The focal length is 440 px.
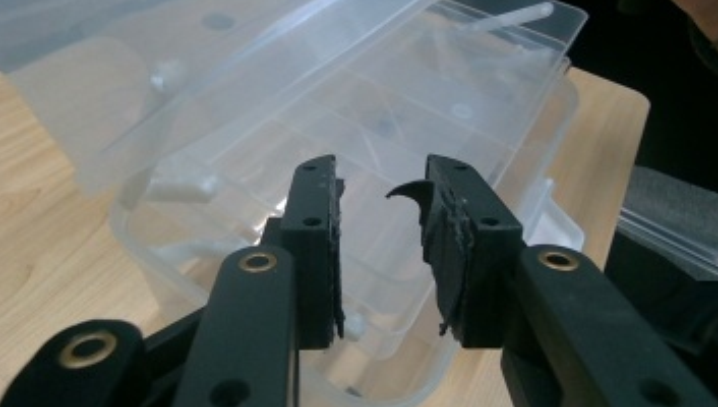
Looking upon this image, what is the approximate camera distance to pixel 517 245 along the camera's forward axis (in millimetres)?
82

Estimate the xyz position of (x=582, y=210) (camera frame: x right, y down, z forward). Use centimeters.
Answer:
(20.7, 0.7, 41.2)

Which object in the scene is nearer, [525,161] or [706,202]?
[525,161]

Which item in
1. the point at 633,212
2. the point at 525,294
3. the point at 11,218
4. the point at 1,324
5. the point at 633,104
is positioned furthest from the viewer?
the point at 633,212

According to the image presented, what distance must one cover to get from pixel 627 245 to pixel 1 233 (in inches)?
23.47

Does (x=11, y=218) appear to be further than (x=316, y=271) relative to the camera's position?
Yes

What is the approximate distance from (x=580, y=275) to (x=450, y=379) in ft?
0.801

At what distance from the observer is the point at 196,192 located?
0.180m

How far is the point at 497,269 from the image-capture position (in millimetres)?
83

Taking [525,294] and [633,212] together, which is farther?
[633,212]

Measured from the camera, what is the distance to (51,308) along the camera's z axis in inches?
11.39

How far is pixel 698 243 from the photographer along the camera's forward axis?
50.29 inches

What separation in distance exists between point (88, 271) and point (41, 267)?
0.107 feet

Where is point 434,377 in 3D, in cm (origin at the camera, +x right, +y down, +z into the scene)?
(3.1, 7.2, 18.4)

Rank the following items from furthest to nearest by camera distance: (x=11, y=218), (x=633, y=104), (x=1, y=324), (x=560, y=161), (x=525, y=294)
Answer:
(x=633, y=104)
(x=560, y=161)
(x=11, y=218)
(x=1, y=324)
(x=525, y=294)

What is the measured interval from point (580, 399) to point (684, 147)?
61.55 inches

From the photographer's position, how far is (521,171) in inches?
11.84

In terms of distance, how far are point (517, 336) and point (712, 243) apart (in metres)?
1.570

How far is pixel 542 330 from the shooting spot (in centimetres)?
6.7

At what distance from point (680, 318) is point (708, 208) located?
4.273 ft

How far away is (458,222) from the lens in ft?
0.292

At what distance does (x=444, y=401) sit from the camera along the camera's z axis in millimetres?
281

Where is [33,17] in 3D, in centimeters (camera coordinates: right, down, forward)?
(-13.0, -7.4, 17.1)
